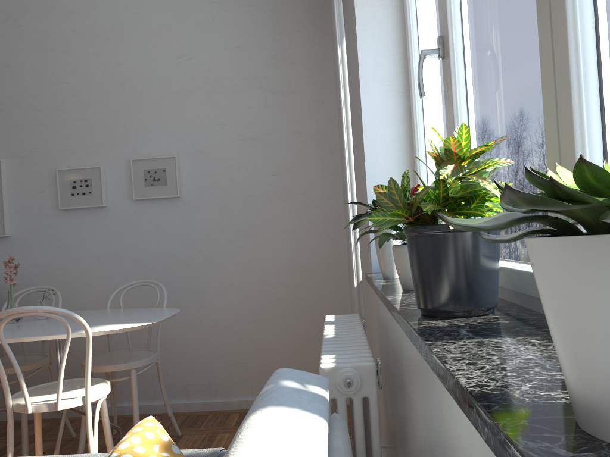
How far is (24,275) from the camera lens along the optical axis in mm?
3611

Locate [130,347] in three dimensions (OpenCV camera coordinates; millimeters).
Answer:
(-1035, 654, 3137)

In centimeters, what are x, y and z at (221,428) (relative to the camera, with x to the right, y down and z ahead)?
(-50, 115, 317)

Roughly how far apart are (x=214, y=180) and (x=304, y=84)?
0.87 metres

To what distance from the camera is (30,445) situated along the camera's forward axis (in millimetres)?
3088

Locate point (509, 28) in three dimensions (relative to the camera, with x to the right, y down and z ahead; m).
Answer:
(0.45, -0.46, 1.17)

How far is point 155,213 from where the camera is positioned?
3.56 metres

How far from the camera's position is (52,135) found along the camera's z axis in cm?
360

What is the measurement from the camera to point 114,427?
2.93 meters

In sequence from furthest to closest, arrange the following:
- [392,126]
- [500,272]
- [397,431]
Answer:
1. [392,126]
2. [397,431]
3. [500,272]

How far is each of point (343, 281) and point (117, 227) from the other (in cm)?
157

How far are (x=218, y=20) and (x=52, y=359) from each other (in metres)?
2.39

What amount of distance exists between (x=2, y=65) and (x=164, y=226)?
1579 mm

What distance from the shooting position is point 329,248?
3.50 metres

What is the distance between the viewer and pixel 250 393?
3524 millimetres

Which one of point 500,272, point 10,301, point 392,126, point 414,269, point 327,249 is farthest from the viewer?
point 327,249

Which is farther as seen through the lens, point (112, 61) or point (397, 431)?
point (112, 61)

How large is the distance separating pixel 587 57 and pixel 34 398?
2299mm

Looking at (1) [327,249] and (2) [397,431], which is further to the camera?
(1) [327,249]

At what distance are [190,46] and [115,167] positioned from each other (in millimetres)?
958

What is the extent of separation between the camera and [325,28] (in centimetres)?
349

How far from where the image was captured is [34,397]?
2.23 metres

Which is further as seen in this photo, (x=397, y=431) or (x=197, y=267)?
(x=197, y=267)
